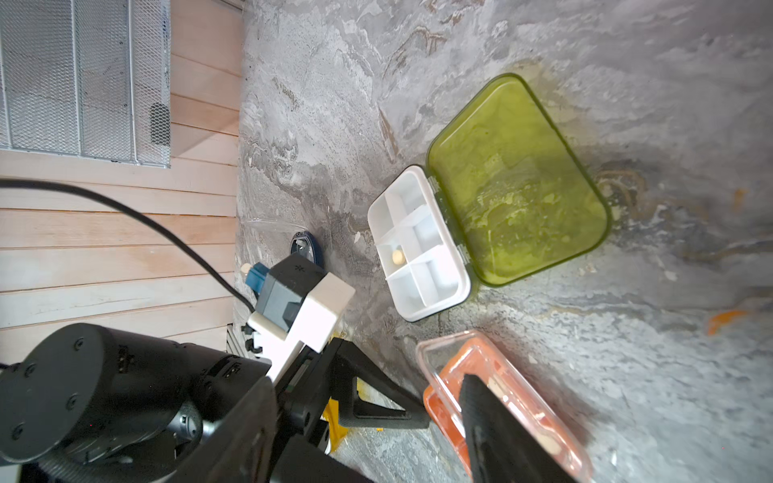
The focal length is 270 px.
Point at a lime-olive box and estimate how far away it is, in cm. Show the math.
Location: (421, 250)
Opposite edges: (372, 234), (572, 152)
Size in the image = √((572 − 372)² + (234 − 152)²) = 216 px
True size ≈ 13.7 cm
Distance from the camera = focal length × true size ÷ size in the image = 270 × 13.7 ÷ 216 = 17.1 cm
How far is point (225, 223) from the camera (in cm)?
66.2
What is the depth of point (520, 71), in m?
0.151
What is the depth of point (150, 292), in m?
0.603
